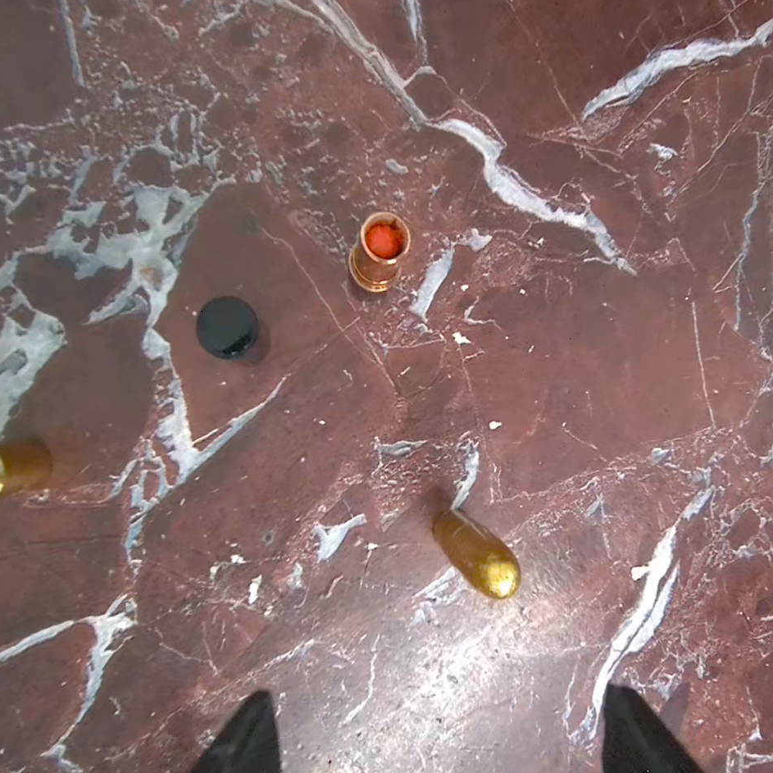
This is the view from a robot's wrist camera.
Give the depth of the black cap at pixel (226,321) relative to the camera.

about 18.5 centimetres

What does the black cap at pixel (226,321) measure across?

about 2.0 centimetres

